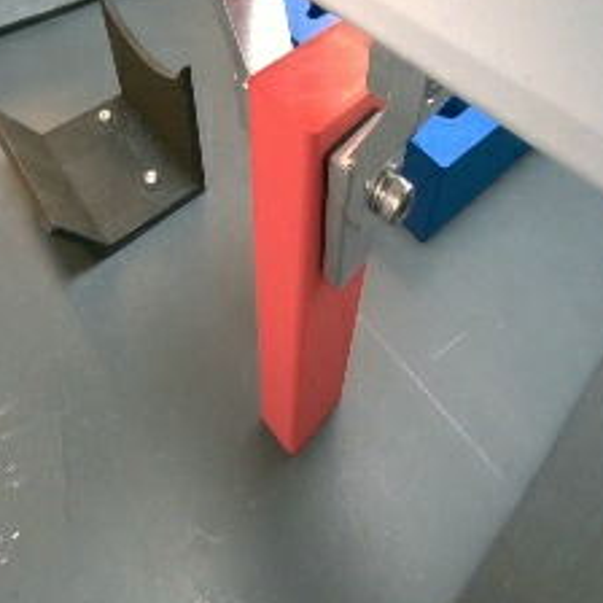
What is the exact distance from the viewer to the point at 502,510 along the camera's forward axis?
21.3 centimetres

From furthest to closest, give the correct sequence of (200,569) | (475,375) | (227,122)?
(227,122) > (475,375) > (200,569)

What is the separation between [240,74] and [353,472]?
15.6 cm

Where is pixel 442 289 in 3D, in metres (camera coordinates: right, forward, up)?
(0.093, 0.280, 0.006)

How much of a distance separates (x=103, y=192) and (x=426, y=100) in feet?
0.870

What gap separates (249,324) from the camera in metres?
0.260

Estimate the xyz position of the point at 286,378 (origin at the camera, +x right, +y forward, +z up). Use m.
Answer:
(-0.007, 0.196, -0.027)

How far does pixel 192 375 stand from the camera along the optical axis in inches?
9.52

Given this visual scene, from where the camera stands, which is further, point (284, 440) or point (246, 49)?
point (284, 440)

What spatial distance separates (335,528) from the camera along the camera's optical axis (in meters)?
0.205

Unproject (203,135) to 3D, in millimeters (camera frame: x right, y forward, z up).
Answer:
(-81, 346, 103)

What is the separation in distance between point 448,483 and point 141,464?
6.30 inches

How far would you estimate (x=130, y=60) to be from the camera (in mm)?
308

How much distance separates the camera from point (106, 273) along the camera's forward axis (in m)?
0.274

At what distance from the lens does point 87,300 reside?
0.863 feet

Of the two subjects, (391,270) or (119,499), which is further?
(391,270)

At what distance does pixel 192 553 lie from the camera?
0.646 ft

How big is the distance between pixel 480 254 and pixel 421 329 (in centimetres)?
7.1

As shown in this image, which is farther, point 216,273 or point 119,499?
point 216,273

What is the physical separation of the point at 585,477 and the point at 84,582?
0.770 ft

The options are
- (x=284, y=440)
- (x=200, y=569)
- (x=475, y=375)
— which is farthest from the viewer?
(x=475, y=375)

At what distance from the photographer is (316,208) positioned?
0.134 meters

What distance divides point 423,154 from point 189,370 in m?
0.176
